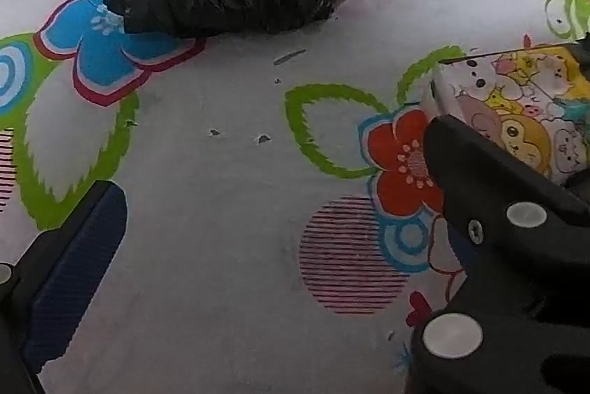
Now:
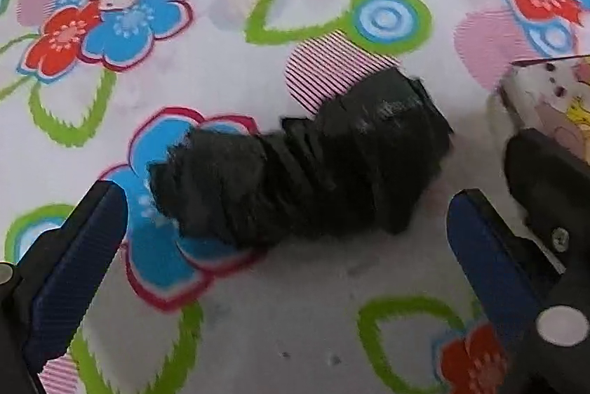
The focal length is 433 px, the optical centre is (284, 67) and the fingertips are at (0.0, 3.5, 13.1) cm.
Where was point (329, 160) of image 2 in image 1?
out of view
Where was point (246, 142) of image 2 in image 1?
out of view
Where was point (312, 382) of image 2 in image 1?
[241, 160]
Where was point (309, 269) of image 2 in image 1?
[239, 60]
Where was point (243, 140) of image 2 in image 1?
out of view
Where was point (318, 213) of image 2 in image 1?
[250, 3]
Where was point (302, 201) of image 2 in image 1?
out of view
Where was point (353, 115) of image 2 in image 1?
out of view
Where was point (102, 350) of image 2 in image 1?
[41, 150]
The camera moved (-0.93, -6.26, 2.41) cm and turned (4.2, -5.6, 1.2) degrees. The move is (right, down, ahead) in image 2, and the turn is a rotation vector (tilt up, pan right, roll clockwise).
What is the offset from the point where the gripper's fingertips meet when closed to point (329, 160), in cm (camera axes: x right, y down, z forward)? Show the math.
Same point in image 1: out of view, so can't triangulate
Depth ~ 13.8 cm
Right of the camera = (x - centre x) * depth / focal length = (329 - 284) * 13.8 / 433 = 1.4 cm
Down from the camera = (y - centre y) * depth / focal length = (160 - 67) * 13.8 / 433 = 3.0 cm
Offset = (right, down, depth) - fingertips = (1.4, 3.0, 13.8) - (0.0, 3.5, 13.1) = (1.4, -0.5, 0.7) cm
Would closing now pinch that exact spot? maybe
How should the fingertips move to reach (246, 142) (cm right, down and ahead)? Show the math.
Same point in image 1: out of view, so can't triangulate
Depth ~ 14.9 cm
Right of the camera = (x - centre x) * depth / focal length = (246 - 284) * 14.9 / 433 = -1.3 cm
Down from the camera = (y - centre y) * depth / focal length = (142 - 67) * 14.9 / 433 = 2.6 cm
Offset = (right, down, depth) - fingertips = (-1.3, 2.6, 14.9) - (0.0, 3.5, 13.1) = (-1.3, -0.9, 1.8) cm
Would closing now pinch that exact spot? no
